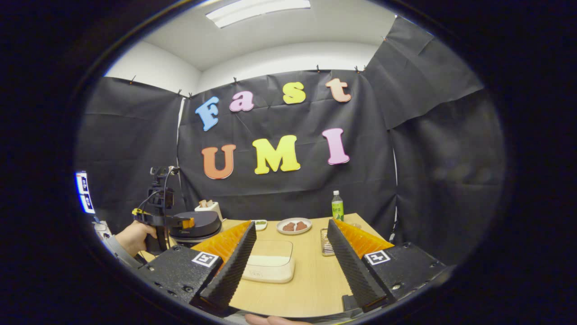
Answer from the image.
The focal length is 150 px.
Estimate the camera's range to the point at (391, 118). Answer in centimetres. Answer in a sentence.

The distance between the lens and the point at (391, 118) is 82.1 cm.

What distance is the point at (180, 96) from the camera at (centimetres)? Answer in a sentence.

The distance from the camera to the point at (180, 96) is 101.1 cm.

What's the range from the camera to the point at (349, 208) (centimetres)? Answer in a sentence.

The range from the camera to the point at (349, 208) is 95.6 cm.

i need the depth for the point at (240, 101)
Answer in centimetres. Answer in a sentence.

The point at (240, 101) lies at roughly 109.7 cm from the camera.

How far from the point at (349, 208) is the point at (391, 118) (centimetres)? Answer in a sentence.

The point at (391, 118) and the point at (349, 208) sit about 83.4 cm from each other.

Which is closer to where the photo was taken from, the point at (258, 195) or the point at (405, 132)? Answer in a sentence.

In the comparison between the point at (258, 195) and the point at (405, 132), the closer to the camera is the point at (405, 132).

How far away does the point at (261, 64) sit from the point where this was shot (centimetres)? Answer in a sentence.

The camera is separated from the point at (261, 64) by 146.0 cm.

How far is the point at (405, 132) from the point at (240, 101) (centimetres)? Answer in a sentence.

The Euclidean distance from the point at (405, 132) to the point at (240, 101) measures 133.5 cm.

